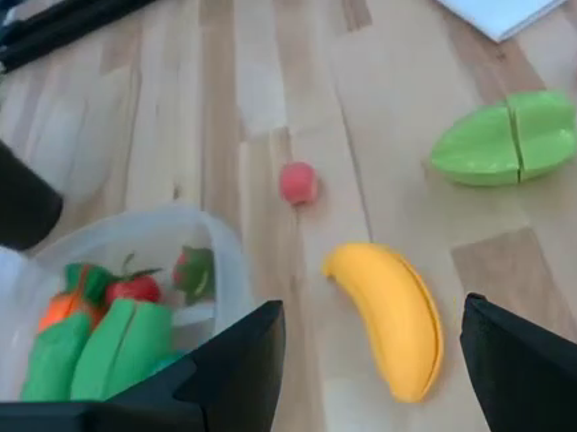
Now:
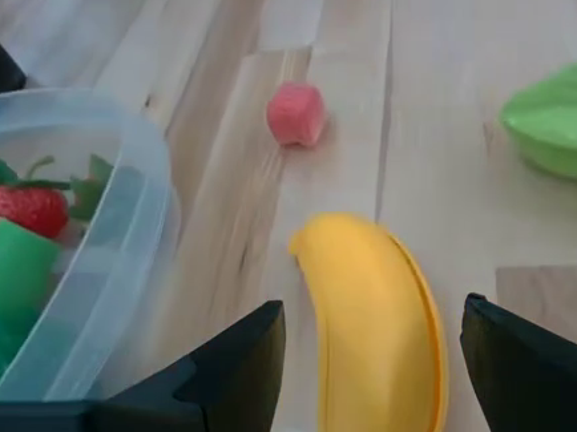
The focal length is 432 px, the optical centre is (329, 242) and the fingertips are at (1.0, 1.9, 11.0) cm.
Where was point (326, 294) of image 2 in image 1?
[361, 292]
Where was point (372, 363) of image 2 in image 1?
[397, 331]
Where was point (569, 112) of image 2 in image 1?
[466, 152]
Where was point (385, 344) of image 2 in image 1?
[404, 319]
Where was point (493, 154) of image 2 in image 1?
[430, 179]
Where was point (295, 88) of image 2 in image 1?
[295, 168]
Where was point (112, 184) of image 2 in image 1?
[216, 262]
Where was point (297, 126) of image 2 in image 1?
[303, 192]
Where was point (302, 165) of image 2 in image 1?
[311, 215]
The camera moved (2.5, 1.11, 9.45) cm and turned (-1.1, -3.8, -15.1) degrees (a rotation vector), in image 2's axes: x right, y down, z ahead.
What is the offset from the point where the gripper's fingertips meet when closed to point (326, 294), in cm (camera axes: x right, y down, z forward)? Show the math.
In image 1: (361, 292)
Lens distortion: small
Without the rotation = (361, 292) rotated by (1.1, 3.8, 15.1) degrees = (376, 294)
Shift in x = 376 - 326 = 50 px
Pixels from centre = 376 - 329 = 47 px
Depth = (focal length * move right - pixels from centre * move ahead) / shift = (432 * 2.5 - 47 * 9.45) / 50 = (1080 - 444.15) / 50 = 635.85 / 50 = 12.7 cm
Right of the camera = (x - centre x) * depth / focal length = (326 - 329) * 12.7 / 432 = -0.1 cm
Down from the camera = (y - centre y) * depth / focal length = (294 - 242) * 12.7 / 432 = 1.5 cm
From the fingertips = (right, down, depth) - fingertips = (-0.1, 1.5, 12.7) - (1.0, 1.9, 11.0) = (-1.1, -0.4, 1.7) cm
Between the fingers? no
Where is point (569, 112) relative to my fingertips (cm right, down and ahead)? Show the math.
In image 1: (466, 152)
Lens distortion: small
Without the rotation = (466, 152) rotated by (1.1, 3.8, 15.1) degrees = (519, 185)
Shift in y = 185 - 112 = 73 px
Pixels from centre = 185 - 242 = -57 px
Depth = (focal length * move down - pixels from centre * move ahead) / shift = (432 * 1.11 - (-57) * 9.45) / 73 = (479.52 - (-538.65)) / 73 = 1018.17 / 73 = 13.9 cm
Right of the camera = (x - centre x) * depth / focal length = (569 - 329) * 13.9 / 432 = 7.7 cm
Down from the camera = (y - centre y) * depth / focal length = (112 - 242) * 13.9 / 432 = -4.2 cm
From the fingertips = (right, down, depth) - fingertips = (7.7, -4.2, 13.9) - (1.0, 1.9, 11.0) = (6.7, -6.1, 2.9) cm
Between the fingers? no
